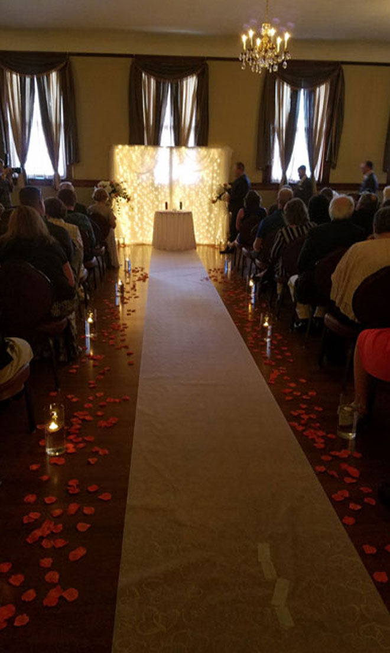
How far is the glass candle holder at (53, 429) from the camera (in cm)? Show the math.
Endpoints: (53, 402), (55, 456)
Physical size ~ 31.0 cm
Size in the image = sqrt((55 - 53)**2 + (456 - 402)**2) = 54 px
Focal length ~ 500 px
Distance = focal length * physical size / size in the image = 500 * 31.0 / 54 = 287.0 cm
